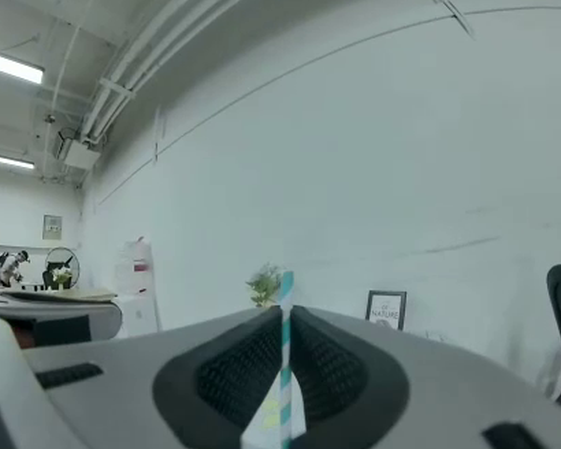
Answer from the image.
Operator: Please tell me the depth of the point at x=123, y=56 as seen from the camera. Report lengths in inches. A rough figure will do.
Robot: 50
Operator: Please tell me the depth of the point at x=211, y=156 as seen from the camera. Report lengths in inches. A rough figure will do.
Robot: 55
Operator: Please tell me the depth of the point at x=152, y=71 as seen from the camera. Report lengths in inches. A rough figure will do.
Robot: 57
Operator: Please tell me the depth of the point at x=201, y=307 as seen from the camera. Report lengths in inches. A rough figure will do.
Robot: 53
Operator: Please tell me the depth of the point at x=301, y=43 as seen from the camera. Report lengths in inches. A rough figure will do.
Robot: 42
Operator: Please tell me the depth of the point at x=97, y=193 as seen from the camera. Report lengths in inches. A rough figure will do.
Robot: 129
